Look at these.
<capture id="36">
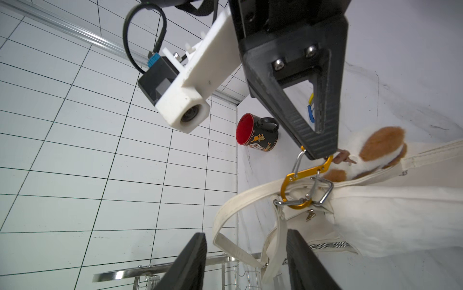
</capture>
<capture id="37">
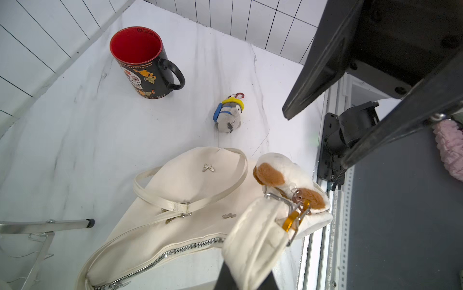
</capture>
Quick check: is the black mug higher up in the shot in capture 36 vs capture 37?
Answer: No
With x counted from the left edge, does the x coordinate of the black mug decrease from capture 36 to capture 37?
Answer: Yes
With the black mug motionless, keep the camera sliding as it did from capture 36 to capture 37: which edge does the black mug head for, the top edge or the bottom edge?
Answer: The top edge
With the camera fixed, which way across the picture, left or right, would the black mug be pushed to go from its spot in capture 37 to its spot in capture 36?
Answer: Right
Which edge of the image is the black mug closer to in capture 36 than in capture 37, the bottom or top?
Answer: Bottom
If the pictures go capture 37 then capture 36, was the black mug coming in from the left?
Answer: Yes
